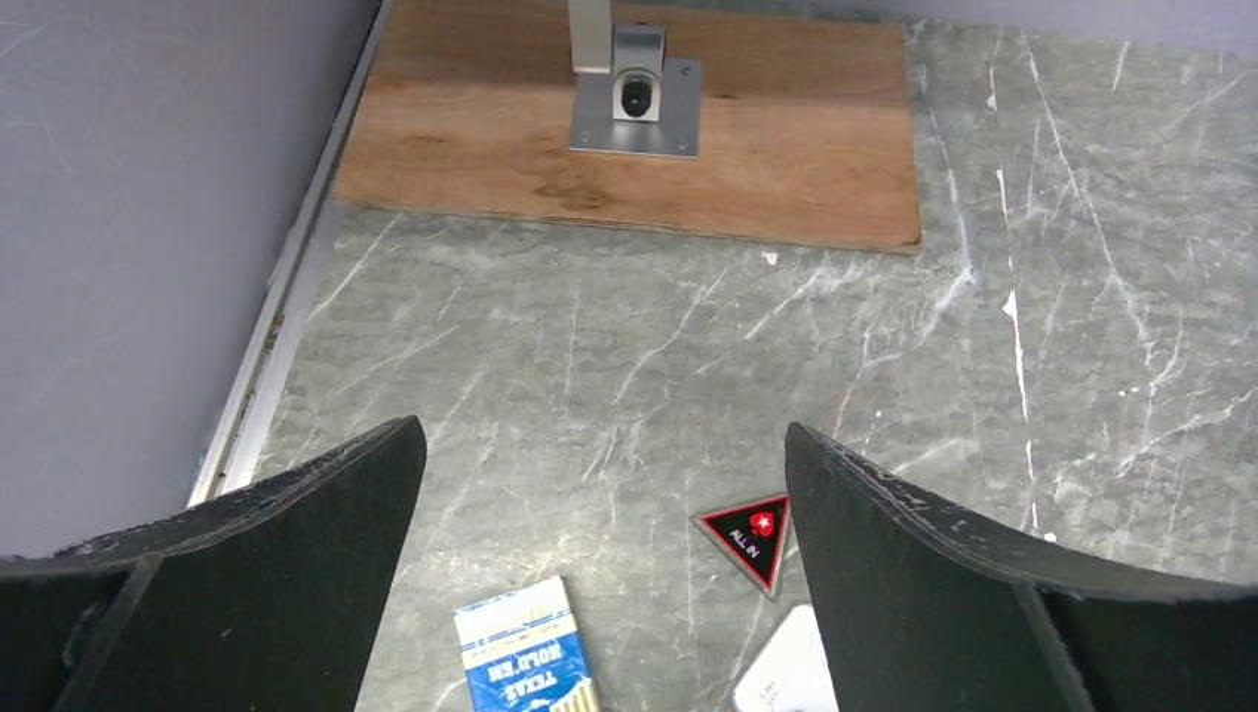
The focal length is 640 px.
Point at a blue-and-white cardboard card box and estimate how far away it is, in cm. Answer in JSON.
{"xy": [525, 666], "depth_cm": 35.4}
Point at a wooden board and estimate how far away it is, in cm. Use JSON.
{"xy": [801, 178], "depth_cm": 48.8}
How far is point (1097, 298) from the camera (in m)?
0.467
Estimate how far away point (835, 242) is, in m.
0.474
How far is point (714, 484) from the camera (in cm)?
41.3
